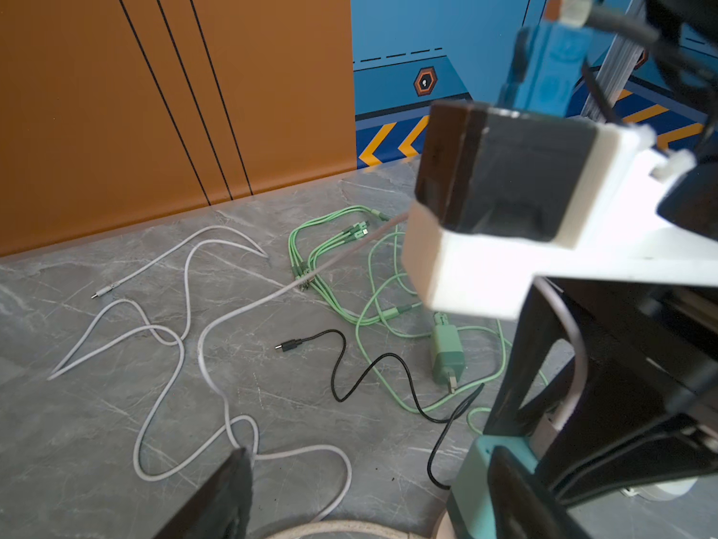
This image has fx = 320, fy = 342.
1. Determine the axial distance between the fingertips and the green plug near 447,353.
Around 0.192 meters forward.
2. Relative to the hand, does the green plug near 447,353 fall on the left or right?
I'd say right.
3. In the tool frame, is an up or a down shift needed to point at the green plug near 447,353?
Shift down.
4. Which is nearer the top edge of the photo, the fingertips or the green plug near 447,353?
The green plug near 447,353 is closer to the top edge than the fingertips.
